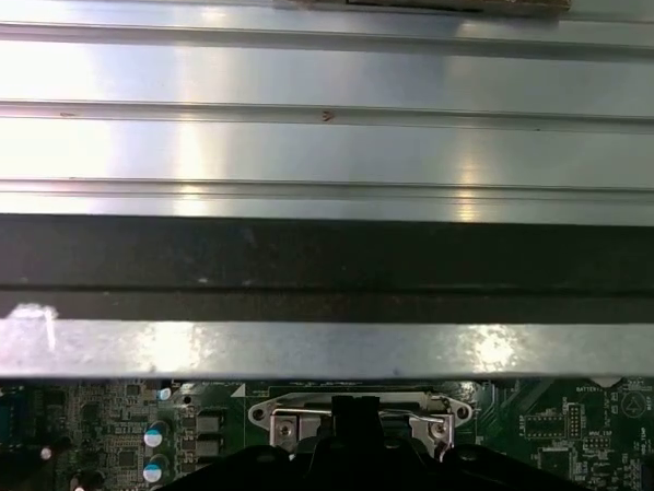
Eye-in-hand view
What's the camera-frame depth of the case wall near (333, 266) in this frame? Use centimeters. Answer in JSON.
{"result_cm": 5}
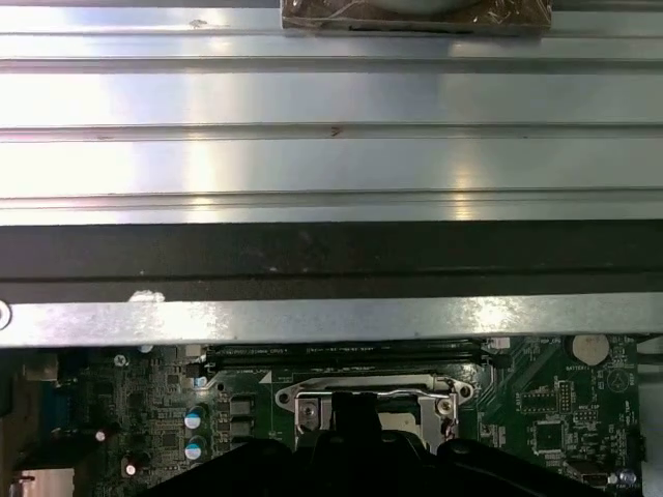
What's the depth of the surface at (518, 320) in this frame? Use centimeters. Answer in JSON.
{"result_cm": 7}
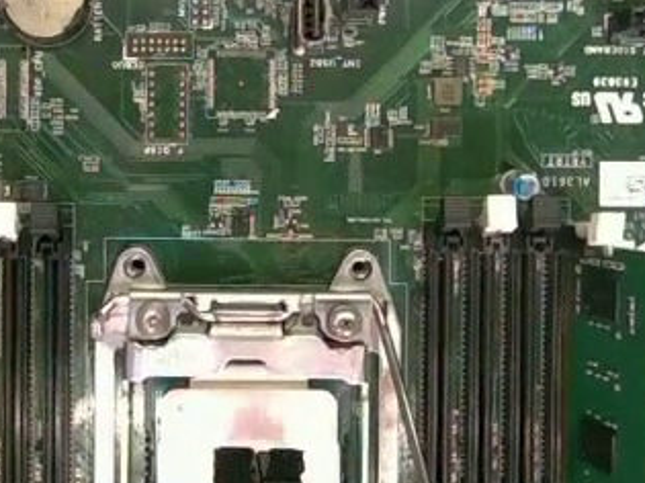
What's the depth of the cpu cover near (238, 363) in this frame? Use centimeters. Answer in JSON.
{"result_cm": 20}
